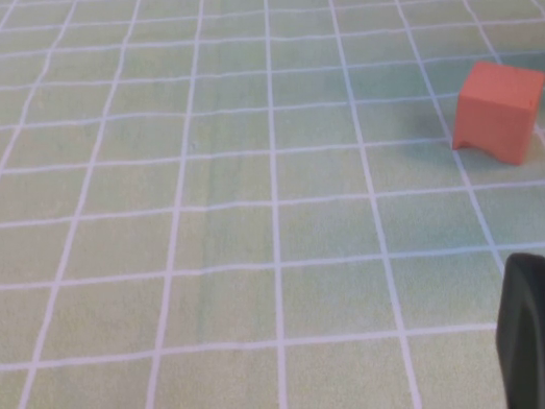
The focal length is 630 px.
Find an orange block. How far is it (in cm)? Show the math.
Position in the image: (498, 112)
Edges: (486, 152), (506, 65)
Span in pixels = sqrt((506 - 486)**2 + (152 - 65)**2) = 89 px
Actual span ~ 4.5 cm
Depth = focal length * actual span / span in pixels = 630 * 4.5 / 89 = 31.9 cm
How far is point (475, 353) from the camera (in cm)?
24.2
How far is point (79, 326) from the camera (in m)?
0.261
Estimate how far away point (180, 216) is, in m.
0.305
